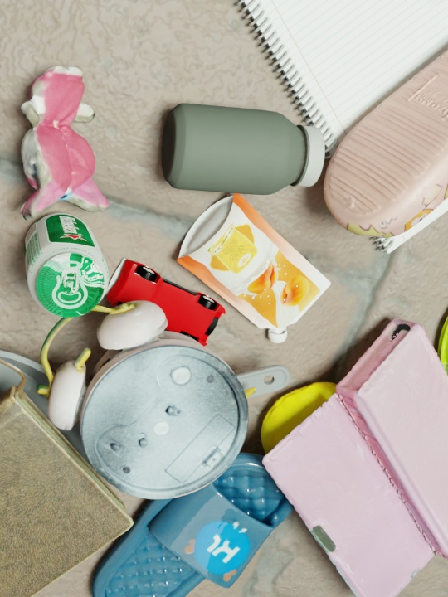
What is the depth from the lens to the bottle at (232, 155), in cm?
54.3
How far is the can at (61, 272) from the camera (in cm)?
52.3
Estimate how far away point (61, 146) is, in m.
0.501
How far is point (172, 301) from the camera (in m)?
0.578
